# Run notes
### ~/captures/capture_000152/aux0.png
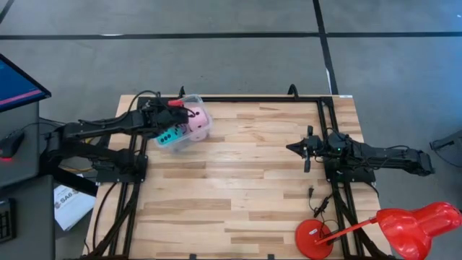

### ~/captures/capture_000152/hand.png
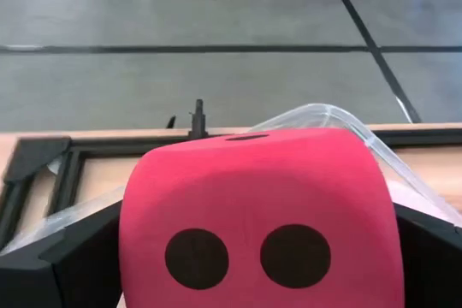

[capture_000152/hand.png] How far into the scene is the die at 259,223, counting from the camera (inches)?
2.7 inches
